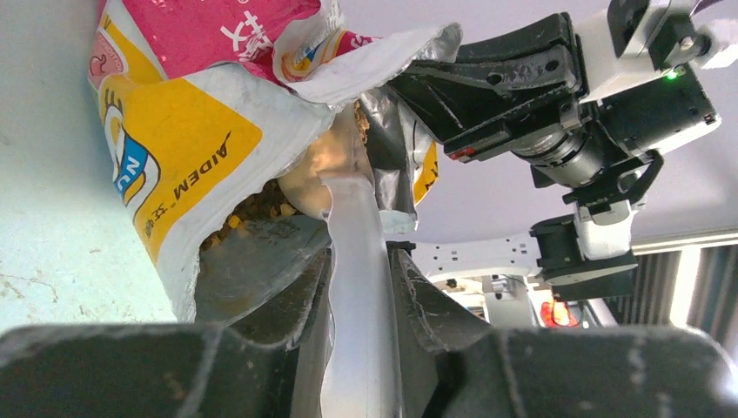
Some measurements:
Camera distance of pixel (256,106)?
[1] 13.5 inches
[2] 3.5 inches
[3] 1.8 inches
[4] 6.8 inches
4

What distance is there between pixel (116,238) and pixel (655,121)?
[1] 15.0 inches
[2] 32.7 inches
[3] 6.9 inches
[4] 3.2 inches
1

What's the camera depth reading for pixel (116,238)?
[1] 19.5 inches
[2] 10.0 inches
2

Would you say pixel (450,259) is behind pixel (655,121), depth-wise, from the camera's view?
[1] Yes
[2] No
1

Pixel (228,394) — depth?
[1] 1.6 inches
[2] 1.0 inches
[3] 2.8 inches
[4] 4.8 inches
1

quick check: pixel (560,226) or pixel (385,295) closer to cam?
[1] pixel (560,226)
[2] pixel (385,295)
2

